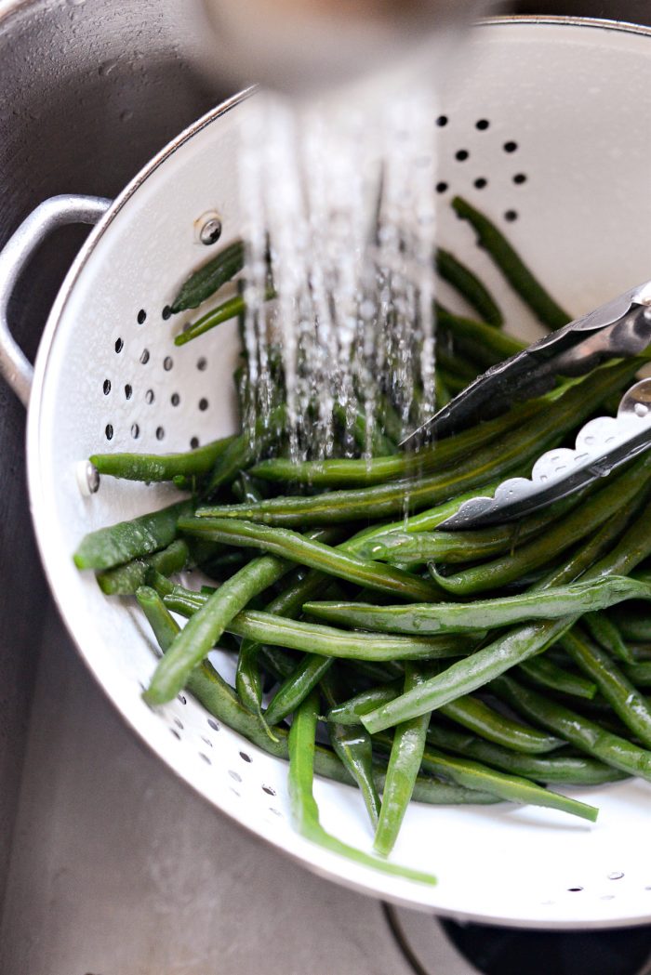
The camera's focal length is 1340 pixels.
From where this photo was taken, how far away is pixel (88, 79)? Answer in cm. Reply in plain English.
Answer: Pixel (88, 79) sits about 37.7 cm away.
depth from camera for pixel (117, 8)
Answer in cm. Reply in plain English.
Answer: Roughly 37.1 cm from the viewpoint.
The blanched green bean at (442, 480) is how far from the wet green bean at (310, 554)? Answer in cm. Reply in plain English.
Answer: About 4.6 cm apart.
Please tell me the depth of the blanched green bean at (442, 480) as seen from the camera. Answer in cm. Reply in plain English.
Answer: Approximately 38.4 cm.
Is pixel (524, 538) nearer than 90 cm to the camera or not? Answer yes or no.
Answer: yes
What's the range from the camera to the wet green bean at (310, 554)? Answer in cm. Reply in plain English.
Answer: Maybe 36.7 cm.
